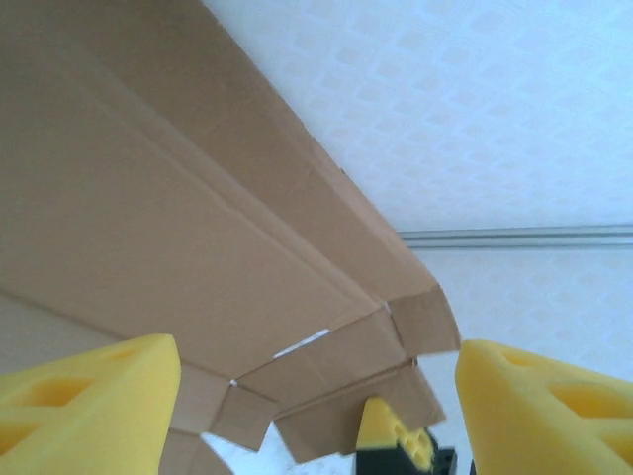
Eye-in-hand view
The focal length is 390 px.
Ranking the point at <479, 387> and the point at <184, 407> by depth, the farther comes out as the point at <184, 407>.
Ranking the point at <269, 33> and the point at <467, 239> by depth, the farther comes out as the point at <467, 239>.
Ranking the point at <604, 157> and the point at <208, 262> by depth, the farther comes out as the point at <604, 157>.
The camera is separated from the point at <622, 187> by 55.5cm.
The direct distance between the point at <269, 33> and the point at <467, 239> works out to 57.1cm.
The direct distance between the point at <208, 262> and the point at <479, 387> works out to 17.4cm.
